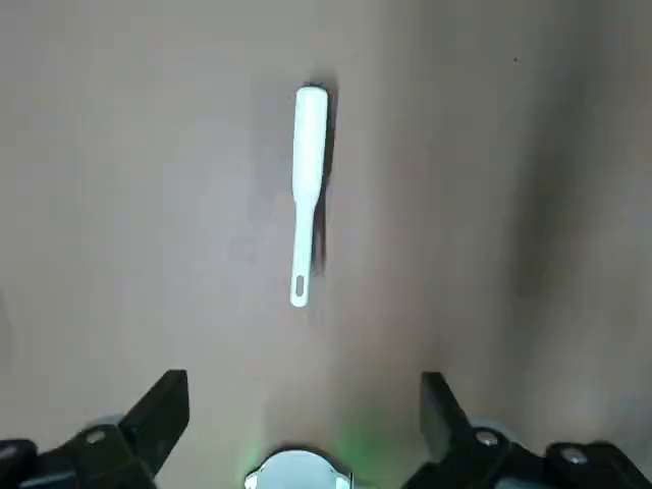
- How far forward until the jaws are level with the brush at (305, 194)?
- 373 millimetres
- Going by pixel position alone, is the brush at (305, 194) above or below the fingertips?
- above
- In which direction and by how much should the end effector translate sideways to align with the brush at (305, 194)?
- 28 millimetres left
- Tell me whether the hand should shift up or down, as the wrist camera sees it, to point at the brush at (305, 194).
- up
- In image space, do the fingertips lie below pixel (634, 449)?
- no
